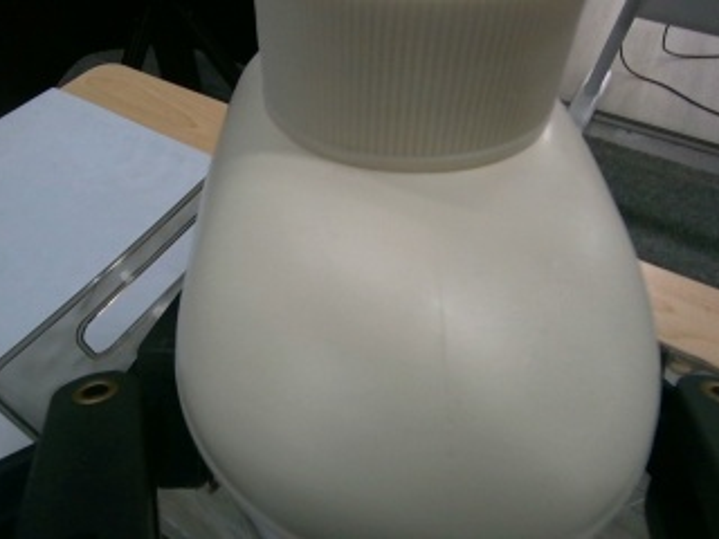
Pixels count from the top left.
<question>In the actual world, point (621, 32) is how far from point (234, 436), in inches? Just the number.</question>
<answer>63.1</answer>
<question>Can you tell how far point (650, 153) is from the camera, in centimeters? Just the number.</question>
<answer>136.4</answer>
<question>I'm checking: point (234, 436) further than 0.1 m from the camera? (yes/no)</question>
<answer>No</answer>
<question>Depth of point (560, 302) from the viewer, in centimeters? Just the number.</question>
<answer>6.5</answer>
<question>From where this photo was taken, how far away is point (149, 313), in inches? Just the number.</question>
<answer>9.7</answer>
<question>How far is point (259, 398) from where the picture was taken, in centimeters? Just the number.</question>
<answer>6.0</answer>
